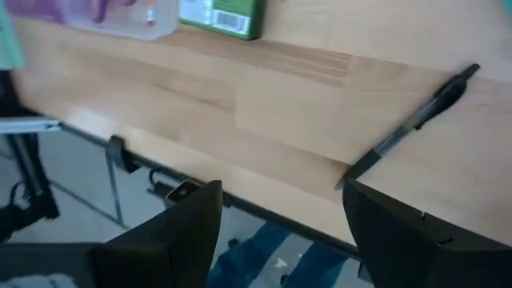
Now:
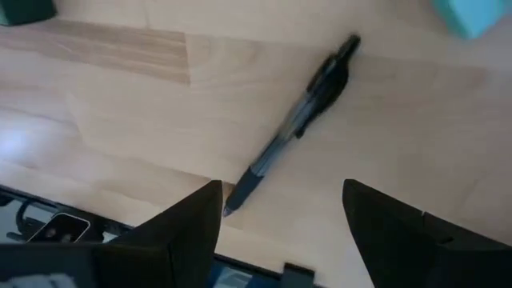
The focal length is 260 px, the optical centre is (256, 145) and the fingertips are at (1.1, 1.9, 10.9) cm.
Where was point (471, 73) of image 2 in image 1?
out of view
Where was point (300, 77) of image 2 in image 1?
[427, 90]
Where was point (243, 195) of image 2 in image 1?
[360, 171]
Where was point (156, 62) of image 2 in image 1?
[321, 71]
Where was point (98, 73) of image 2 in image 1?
[271, 75]
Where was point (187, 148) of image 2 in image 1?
[321, 133]
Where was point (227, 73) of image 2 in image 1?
[373, 82]
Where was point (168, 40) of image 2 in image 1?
[337, 58]
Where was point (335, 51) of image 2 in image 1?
[458, 74]
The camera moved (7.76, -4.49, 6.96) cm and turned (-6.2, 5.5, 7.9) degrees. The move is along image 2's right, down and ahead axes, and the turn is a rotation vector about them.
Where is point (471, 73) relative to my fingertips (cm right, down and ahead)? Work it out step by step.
Match in image 1: out of view, so can't triangulate
Depth by eye ≈ 10.0 cm
Right of the camera = (x - centre x) · depth / focal length = (471 - 256) · 10.0 / 260 = 8.3 cm
Down from the camera = (y - centre y) · depth / focal length = (73 - 145) · 10.0 / 260 = -2.8 cm
Offset = (right, down, depth) - fingertips = (8.3, -2.8, 10.0) - (1.1, 1.9, 10.9) = (7.2, -4.7, -0.9) cm
Would the fingertips close on that exact spot? no
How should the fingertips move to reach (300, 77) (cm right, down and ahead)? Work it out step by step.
Match in image 1: (427, 90)
Lens distortion: small
Corrected for the turn = (427, 90) rotated by (6.2, -5.5, -7.9) degrees = (388, 43)
Disparity in x = 388 - 300 = 88 px
Pixels from centre = 388 - 256 = 132 px
Depth = (focal length · move right - pixels from centre · move ahead) / disparity = (260 · 7.76 - 132 · 6.96) / 88 = (2017.6 - 918.72) / 88 = 1098.88 / 88 = 12.5 cm
Right of the camera = (x - centre x) · depth / focal length = (300 - 256) · 12.5 / 260 = 2.1 cm
Down from the camera = (y - centre y) · depth / focal length = (77 - 145) · 12.5 / 260 = -3.3 cm
Offset = (right, down, depth) - fingertips = (2.1, -3.3, 12.5) - (1.1, 1.9, 10.9) = (1.0, -5.2, 1.6) cm
Would the fingertips close on that exact spot? no
